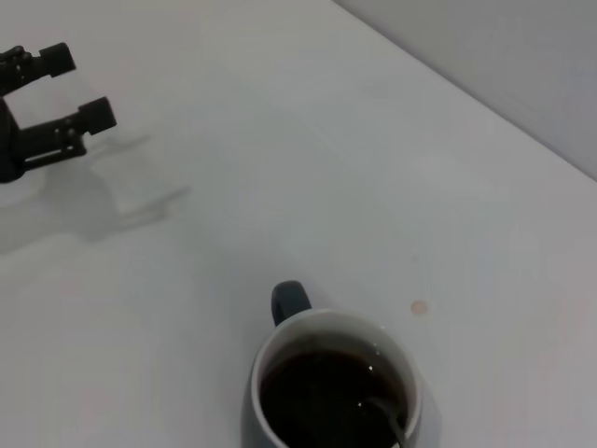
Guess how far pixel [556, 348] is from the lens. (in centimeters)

About 37.4 cm.

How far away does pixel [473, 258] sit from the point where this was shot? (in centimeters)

About 41.4 cm.

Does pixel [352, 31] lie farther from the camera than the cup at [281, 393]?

Yes.

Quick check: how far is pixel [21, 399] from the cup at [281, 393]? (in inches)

About 6.1 in.

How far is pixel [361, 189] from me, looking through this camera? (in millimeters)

About 448 mm.

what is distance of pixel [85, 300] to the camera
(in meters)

About 0.375 m.

